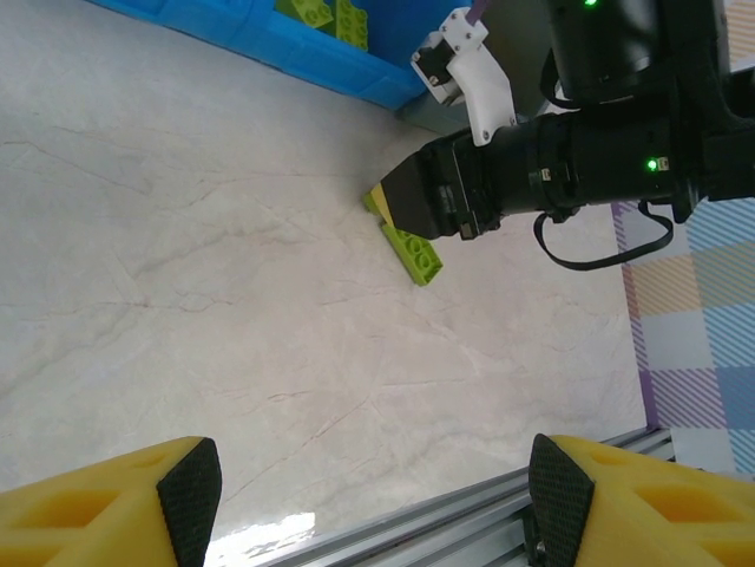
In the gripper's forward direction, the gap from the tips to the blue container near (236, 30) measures 25.7 cm.
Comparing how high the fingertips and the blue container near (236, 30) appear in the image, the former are lower.
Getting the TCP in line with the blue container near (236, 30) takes 8.3 cm to the left and 8.9 cm up.
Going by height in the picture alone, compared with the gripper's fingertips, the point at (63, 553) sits lower.
